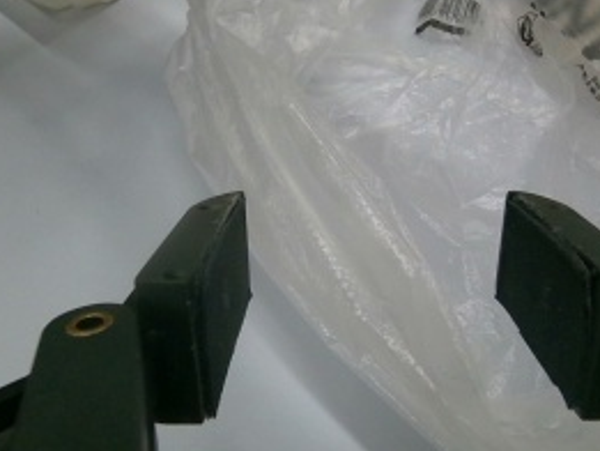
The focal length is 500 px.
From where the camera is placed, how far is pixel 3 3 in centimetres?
41.0

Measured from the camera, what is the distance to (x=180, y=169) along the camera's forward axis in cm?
24.5

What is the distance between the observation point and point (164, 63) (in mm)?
302

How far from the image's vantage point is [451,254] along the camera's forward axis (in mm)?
176

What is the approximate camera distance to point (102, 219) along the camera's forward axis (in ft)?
0.79

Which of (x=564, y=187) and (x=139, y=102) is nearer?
(x=564, y=187)

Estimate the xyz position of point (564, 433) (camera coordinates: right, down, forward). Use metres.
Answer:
(0.064, 0.051, 0.117)

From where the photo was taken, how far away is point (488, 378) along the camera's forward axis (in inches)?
5.77

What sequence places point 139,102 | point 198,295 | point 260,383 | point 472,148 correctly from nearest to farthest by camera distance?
point 198,295 → point 260,383 → point 472,148 → point 139,102

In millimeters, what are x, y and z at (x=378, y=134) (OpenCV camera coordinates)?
(35, -40, 219)

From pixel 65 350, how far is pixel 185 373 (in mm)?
16

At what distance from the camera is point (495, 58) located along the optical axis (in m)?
0.22

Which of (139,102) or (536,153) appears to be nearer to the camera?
(536,153)

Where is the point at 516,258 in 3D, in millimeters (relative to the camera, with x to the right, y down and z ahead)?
(42, 6, 93)

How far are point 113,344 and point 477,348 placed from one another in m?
0.12

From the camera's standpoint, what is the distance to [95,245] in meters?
0.23

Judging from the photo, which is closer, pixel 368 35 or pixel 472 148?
pixel 472 148

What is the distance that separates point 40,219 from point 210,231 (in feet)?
0.67

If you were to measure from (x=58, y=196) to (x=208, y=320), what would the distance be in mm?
216

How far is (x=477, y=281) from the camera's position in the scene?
0.548 feet

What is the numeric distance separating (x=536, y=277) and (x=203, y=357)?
0.189 ft

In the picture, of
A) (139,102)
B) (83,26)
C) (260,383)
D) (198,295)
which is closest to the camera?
(198,295)
